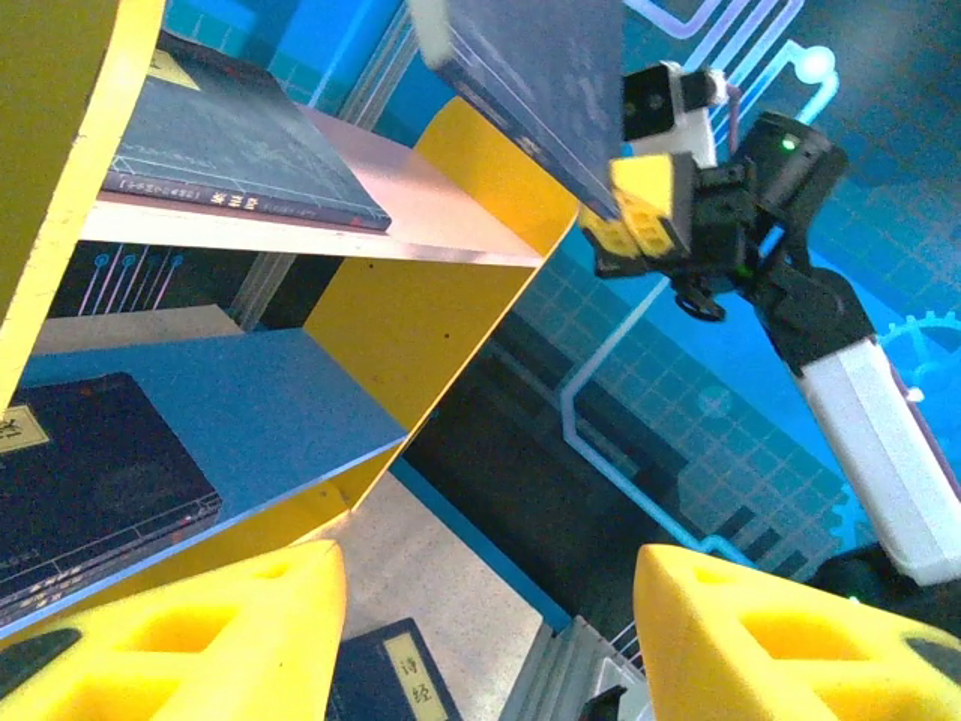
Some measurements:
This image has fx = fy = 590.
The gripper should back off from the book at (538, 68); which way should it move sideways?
Left
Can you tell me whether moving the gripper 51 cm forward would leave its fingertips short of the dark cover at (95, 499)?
No
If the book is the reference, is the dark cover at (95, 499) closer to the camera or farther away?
Farther
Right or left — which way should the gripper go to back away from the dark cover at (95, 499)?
Right
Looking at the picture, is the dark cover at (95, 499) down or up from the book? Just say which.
Down
